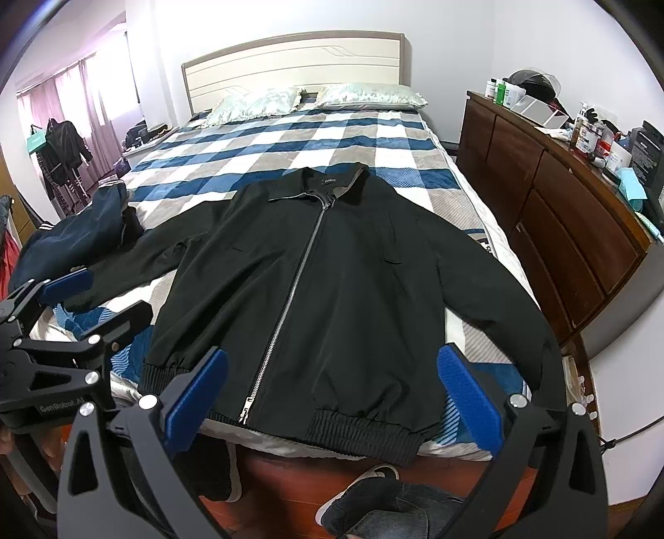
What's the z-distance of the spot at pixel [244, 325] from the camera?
Approximately 360 mm
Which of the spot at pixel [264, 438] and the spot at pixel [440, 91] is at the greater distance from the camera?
The spot at pixel [440, 91]
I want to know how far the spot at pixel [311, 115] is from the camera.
Approximately 1273 mm
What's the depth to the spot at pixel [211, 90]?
Approximately 1474 mm
